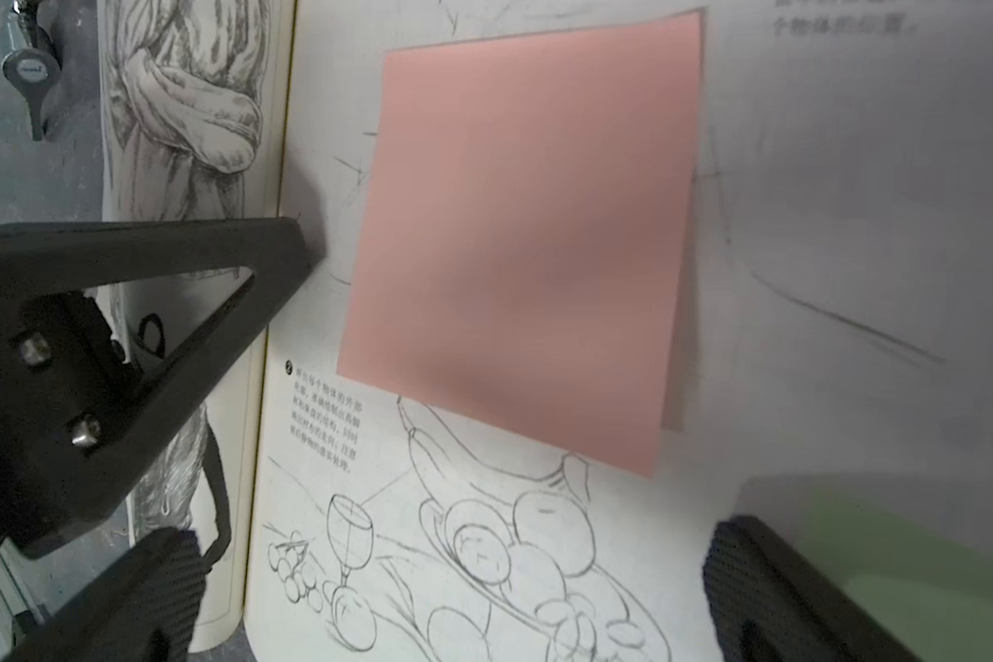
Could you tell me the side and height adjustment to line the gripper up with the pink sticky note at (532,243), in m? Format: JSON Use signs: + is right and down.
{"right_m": 0.016, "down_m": -0.036}

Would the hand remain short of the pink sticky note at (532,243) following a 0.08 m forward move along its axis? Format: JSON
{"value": false}

